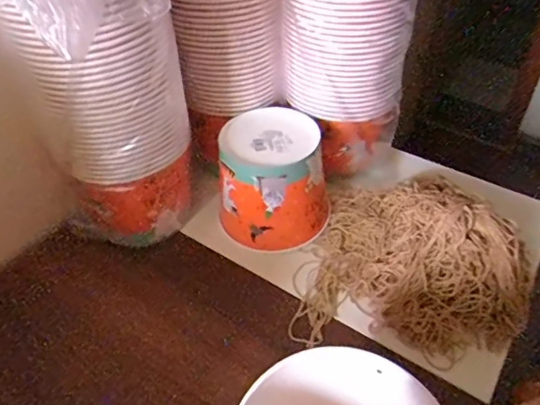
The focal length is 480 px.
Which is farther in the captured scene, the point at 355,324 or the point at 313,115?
the point at 313,115

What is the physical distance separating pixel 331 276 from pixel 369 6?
1.067 feet

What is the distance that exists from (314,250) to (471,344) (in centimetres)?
21.9

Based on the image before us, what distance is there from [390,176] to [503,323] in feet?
0.915

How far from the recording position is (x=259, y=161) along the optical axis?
59.1 cm

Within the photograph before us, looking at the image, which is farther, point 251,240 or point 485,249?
point 251,240

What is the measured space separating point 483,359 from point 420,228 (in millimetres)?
161

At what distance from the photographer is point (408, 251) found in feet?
1.921

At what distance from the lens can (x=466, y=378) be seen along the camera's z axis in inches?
20.85

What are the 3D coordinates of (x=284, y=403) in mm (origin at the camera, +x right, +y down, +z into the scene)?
(14, 198, 486)

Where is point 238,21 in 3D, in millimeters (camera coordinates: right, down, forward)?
(-38, -222, 574)

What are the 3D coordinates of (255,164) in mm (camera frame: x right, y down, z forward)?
(-18, -47, 589)

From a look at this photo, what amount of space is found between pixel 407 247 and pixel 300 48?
28.1cm

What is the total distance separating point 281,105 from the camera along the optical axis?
669 mm

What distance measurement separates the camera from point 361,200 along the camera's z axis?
68.9 centimetres

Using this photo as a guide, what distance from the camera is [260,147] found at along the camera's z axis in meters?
0.614

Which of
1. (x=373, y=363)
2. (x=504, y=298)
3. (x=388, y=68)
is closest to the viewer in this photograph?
(x=373, y=363)

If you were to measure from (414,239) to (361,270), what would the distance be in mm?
77

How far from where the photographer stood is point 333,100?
2.036ft

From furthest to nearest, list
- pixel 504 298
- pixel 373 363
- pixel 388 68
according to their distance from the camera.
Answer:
pixel 388 68 > pixel 504 298 > pixel 373 363

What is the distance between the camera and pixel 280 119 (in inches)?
25.43

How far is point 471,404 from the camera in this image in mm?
523

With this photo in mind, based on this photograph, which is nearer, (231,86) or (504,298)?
(504,298)
